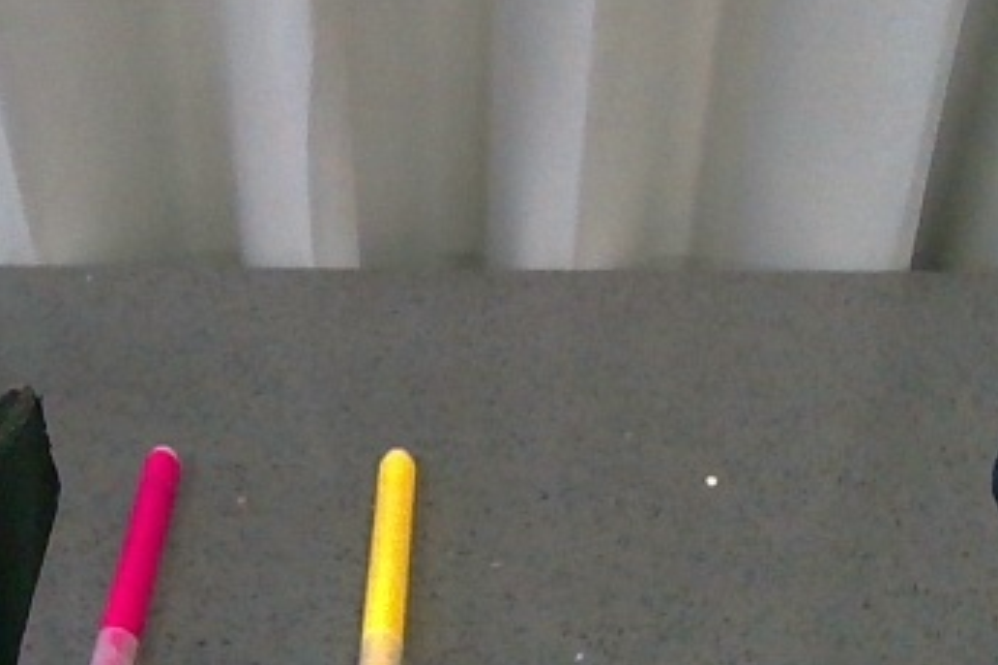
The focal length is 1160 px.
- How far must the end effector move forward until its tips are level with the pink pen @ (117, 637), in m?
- 0.203 m
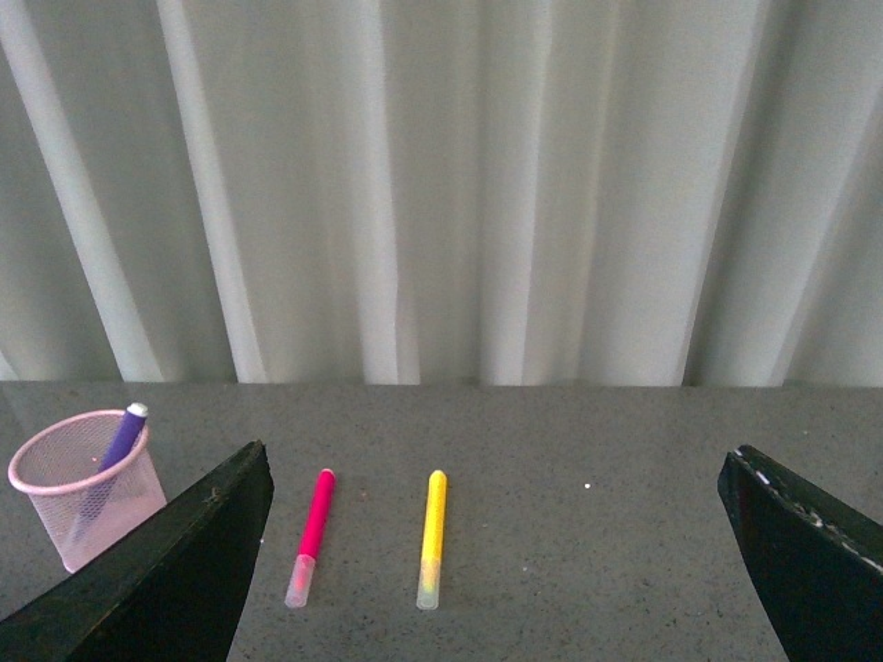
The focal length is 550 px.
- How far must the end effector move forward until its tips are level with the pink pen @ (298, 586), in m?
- 0.182 m
